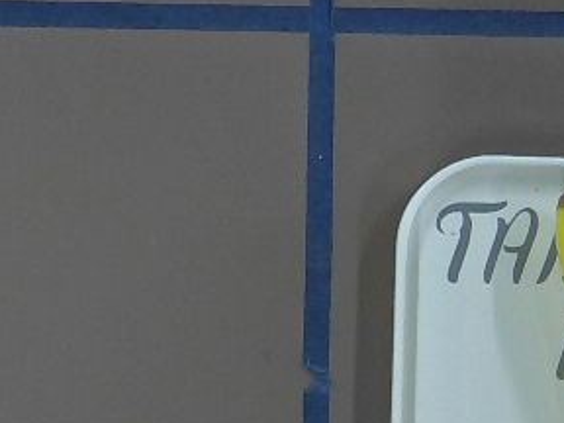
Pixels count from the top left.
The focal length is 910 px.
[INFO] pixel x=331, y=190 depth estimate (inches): 13.8
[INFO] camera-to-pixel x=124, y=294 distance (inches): 13.4
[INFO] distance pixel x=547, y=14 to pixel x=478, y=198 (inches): 3.0
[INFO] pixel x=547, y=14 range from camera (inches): 14.1
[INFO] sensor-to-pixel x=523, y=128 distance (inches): 14.1
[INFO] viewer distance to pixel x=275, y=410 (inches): 13.8
